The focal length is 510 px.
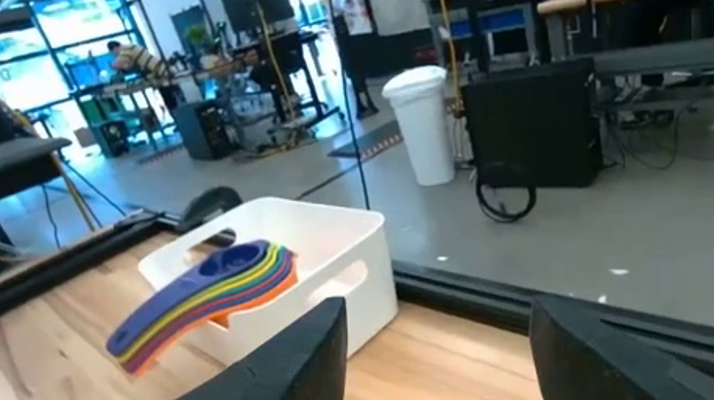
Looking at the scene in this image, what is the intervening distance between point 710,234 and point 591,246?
0.433 metres

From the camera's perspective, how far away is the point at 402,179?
125.41 inches

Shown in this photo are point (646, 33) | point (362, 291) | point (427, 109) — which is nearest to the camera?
point (362, 291)

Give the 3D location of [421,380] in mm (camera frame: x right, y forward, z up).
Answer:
(45, 334, -124)

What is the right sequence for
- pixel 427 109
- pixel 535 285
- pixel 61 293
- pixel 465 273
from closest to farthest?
pixel 61 293 → pixel 535 285 → pixel 465 273 → pixel 427 109

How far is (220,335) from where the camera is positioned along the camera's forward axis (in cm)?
36.4

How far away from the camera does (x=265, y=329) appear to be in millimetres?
329

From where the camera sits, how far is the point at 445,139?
2826mm

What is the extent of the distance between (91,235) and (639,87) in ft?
8.637

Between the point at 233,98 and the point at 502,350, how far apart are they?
477.1 cm

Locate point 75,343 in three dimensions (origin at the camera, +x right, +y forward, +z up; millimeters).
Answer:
(-290, 531, -149)

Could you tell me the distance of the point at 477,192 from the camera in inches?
99.67

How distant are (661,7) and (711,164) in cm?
77.9

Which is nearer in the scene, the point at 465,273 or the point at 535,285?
the point at 535,285

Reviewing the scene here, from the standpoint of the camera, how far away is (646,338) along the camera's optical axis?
29.9 centimetres

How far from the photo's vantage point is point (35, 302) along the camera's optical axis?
66.2 cm

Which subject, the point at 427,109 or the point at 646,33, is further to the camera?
the point at 427,109

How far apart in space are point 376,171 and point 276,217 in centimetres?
297.6

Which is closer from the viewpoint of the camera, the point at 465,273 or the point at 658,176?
the point at 465,273

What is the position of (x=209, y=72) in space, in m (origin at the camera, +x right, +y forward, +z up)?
(-1.269, 4.528, 1.106)

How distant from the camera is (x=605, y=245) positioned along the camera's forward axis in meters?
1.928

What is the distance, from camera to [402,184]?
3106 millimetres

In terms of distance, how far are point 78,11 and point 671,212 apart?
4977 mm
